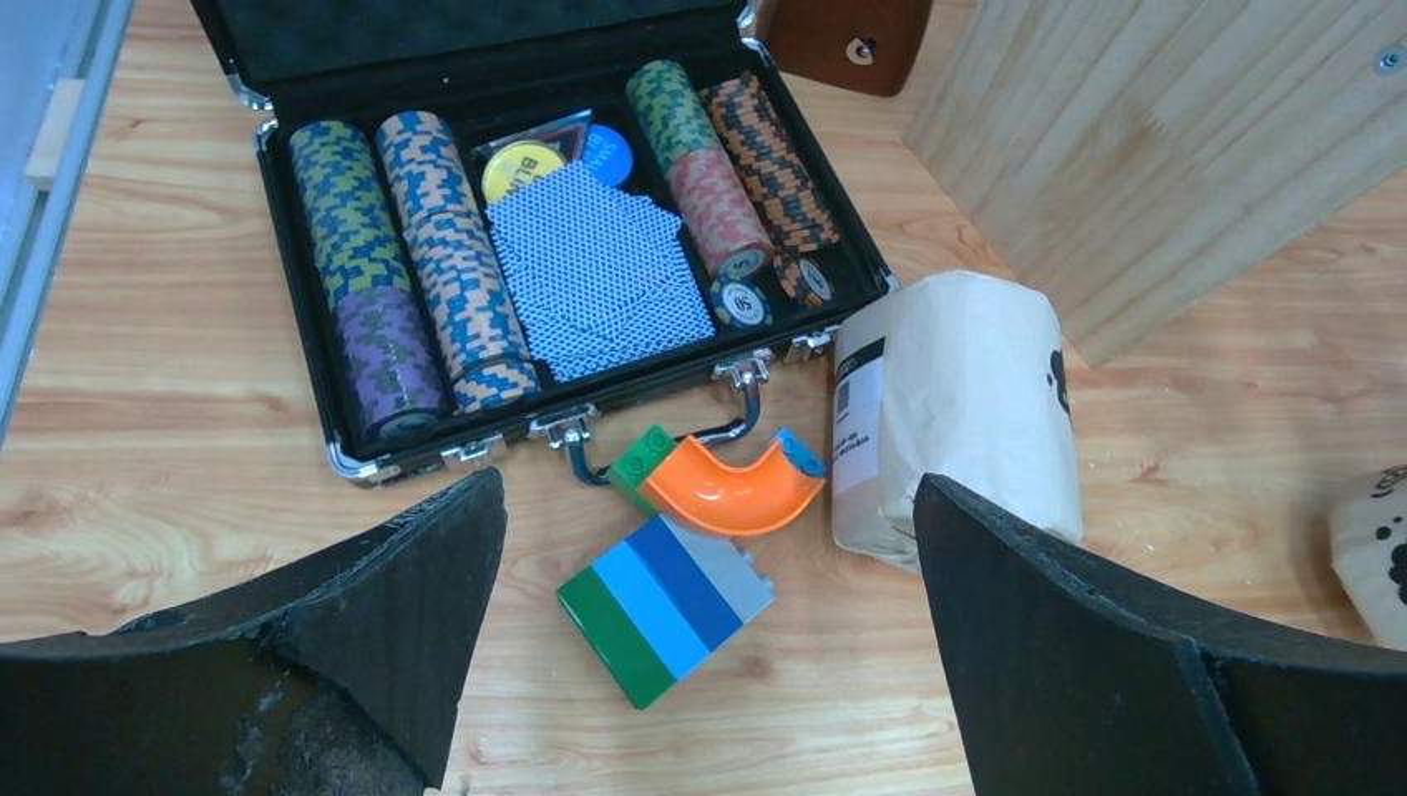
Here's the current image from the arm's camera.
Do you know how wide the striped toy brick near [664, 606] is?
around 7.6cm
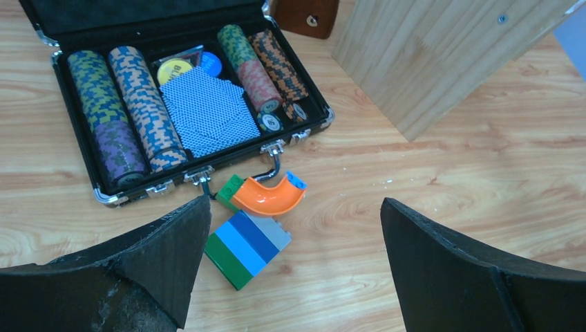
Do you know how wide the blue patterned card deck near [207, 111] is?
around 9.5cm
